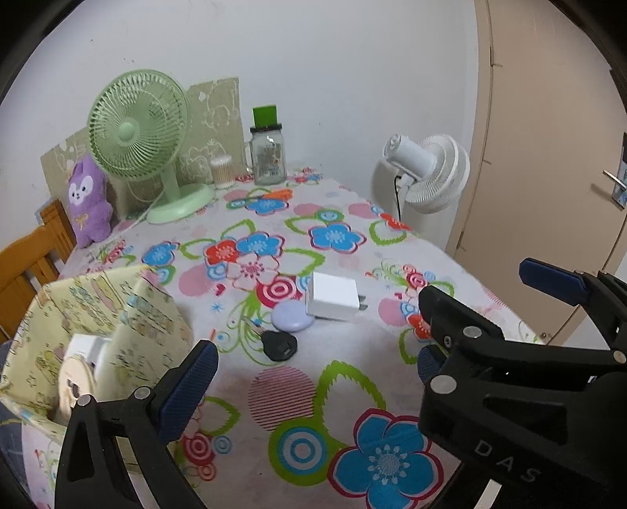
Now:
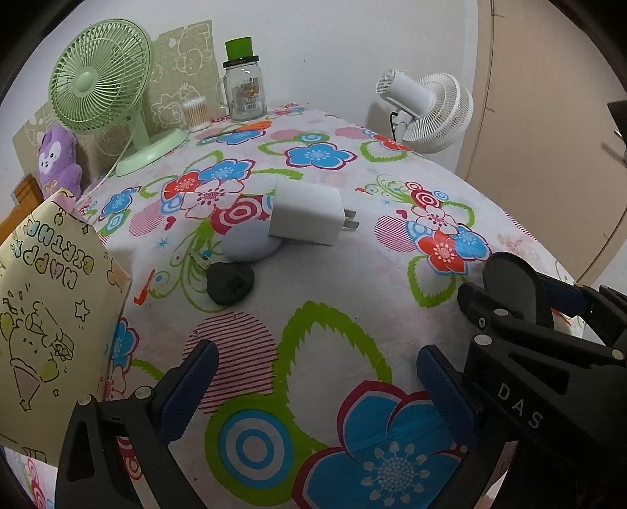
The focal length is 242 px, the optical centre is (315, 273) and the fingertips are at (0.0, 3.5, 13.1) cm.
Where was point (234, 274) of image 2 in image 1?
[283, 340]
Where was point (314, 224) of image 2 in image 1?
[337, 307]
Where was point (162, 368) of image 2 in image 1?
[232, 402]
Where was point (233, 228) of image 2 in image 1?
[278, 304]
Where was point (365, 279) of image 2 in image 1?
[371, 346]
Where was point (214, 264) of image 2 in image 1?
[267, 331]
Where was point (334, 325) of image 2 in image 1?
[351, 376]
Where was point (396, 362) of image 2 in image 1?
[389, 398]
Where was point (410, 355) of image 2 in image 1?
[398, 393]
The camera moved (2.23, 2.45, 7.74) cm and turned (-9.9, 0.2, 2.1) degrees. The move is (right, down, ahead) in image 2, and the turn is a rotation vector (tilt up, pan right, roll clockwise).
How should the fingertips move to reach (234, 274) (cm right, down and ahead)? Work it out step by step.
Match in image 1: (283, 340)
Lens distortion: small
With the camera's turn undone = (283, 340) rotated by (9.9, -0.2, -2.1) degrees = (285, 298)
Disparity in x = 285 - 234 = 51 px
Pixels from centre = 285 - 315 = -30 px
Depth = (focal length × move right - pixels from centre × move ahead) / disparity = (242 × 2.23 - (-30) × 7.74) / 51 = (539.66 - (-232.2)) / 51 = 771.86 / 51 = 15.1 cm
Right of the camera ≈ -5.3 cm
Down from the camera ≈ 0.0 cm
From the fingertips = (right, down, depth) - fingertips = (-5.3, 0.0, 15.1) - (0.0, 3.5, 13.1) = (-5.3, -3.5, 2.0) cm
Would the fingertips close on that exact spot? no
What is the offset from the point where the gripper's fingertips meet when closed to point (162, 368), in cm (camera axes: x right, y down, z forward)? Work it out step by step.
Match in image 1: (232, 402)
Lens distortion: too large to triangulate
Depth by eye ≈ 11.1 cm
Right of the camera ≈ -8.8 cm
Down from the camera ≈ 5.5 cm
From the fingertips = (right, down, depth) - fingertips = (-8.8, 5.5, 11.1) - (0.0, 3.5, 13.1) = (-8.8, 2.0, -2.0) cm
Would the fingertips close on that exact spot? no
